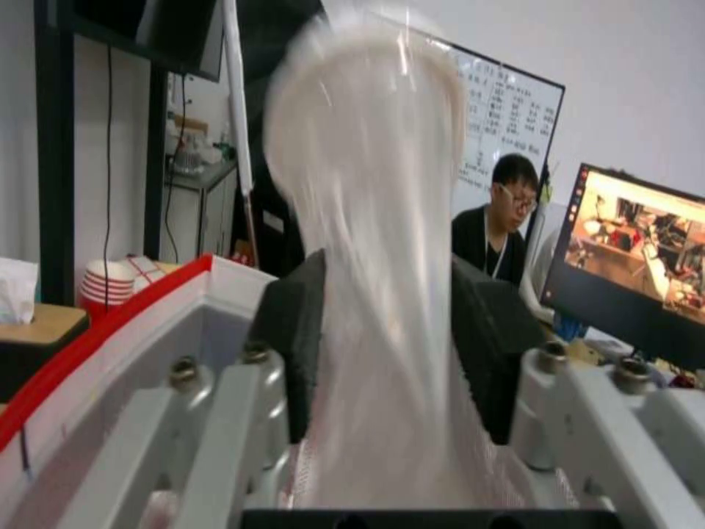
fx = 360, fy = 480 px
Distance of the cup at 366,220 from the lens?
About 5.0in from the camera.
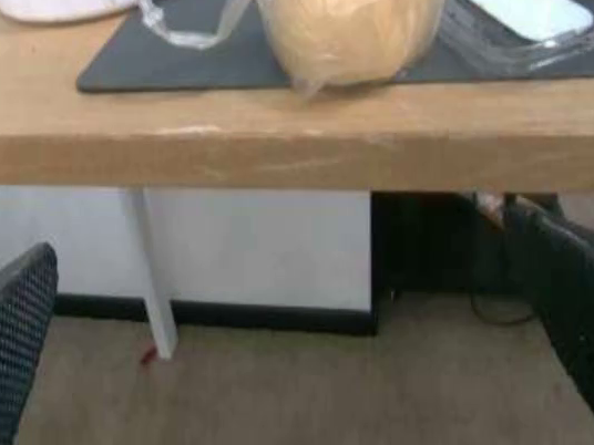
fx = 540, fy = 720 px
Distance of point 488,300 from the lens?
About 46.0in from the camera.
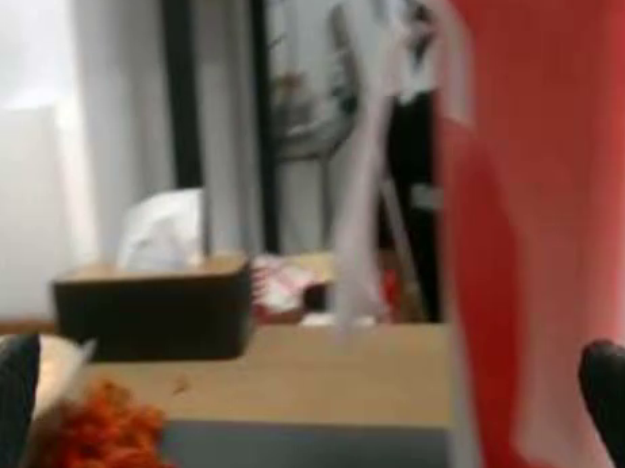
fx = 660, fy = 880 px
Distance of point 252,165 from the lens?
About 57.4in from the camera.
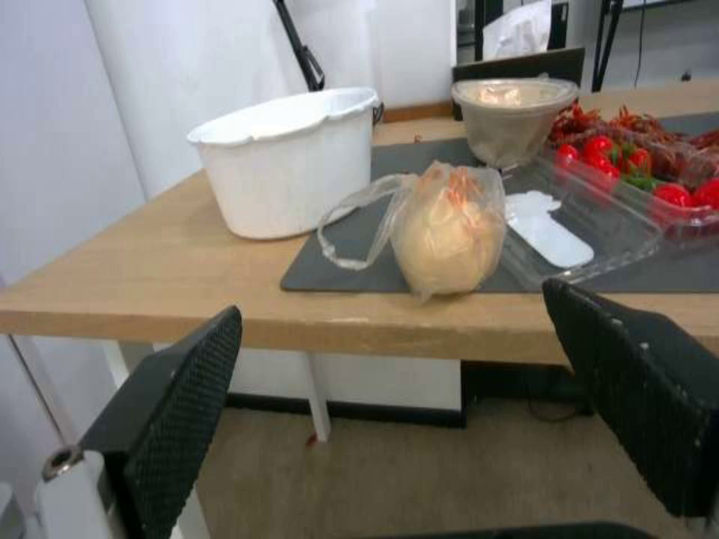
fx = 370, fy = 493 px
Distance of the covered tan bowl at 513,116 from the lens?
About 15.3in from the camera.
